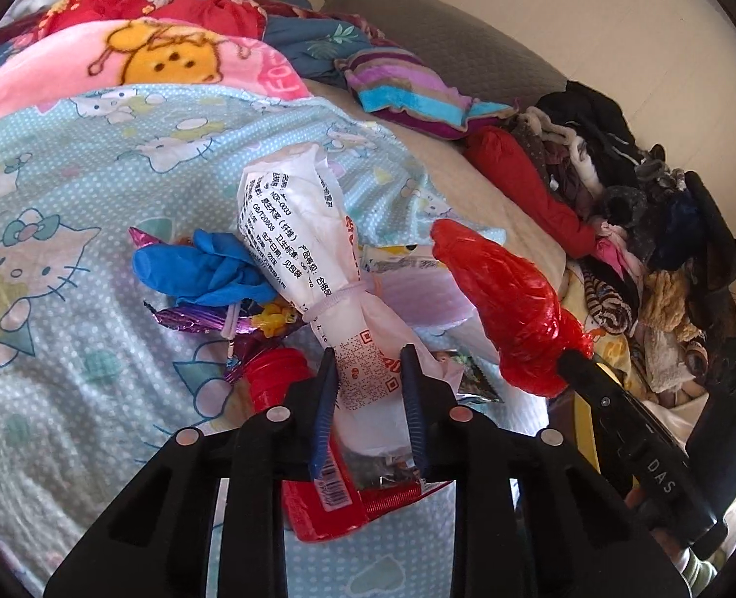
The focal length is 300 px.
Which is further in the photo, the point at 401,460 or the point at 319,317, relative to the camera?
the point at 401,460

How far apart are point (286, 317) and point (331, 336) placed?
0.115 ft

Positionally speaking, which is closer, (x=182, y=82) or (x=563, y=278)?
(x=182, y=82)

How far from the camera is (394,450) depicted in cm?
11.8

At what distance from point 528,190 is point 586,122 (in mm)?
467

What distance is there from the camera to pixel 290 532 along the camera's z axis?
0.349 ft

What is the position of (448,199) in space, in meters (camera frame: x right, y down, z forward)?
(0.135, -0.166, 0.473)

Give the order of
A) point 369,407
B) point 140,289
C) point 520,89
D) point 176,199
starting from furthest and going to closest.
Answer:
point 520,89, point 176,199, point 140,289, point 369,407

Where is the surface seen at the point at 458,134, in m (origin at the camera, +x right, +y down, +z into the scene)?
(0.254, -0.457, 0.722)

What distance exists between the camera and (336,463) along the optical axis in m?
0.12

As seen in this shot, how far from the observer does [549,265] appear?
57.3 cm

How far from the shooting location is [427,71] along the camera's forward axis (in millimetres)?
606

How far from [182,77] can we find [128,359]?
1.258 feet

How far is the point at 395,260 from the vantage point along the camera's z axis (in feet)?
0.70

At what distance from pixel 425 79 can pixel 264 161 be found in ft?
2.30

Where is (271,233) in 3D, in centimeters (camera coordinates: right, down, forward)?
(-4.1, -2.8, 12.1)

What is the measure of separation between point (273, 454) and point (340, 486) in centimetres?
6.1

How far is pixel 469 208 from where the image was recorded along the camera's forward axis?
498mm

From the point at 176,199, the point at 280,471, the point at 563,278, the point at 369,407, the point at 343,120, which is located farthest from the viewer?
the point at 563,278

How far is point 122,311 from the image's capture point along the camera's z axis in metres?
0.13

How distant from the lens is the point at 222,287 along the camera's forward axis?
0.12 metres

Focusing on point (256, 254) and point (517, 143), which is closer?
point (256, 254)

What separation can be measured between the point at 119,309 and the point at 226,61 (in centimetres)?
38.6
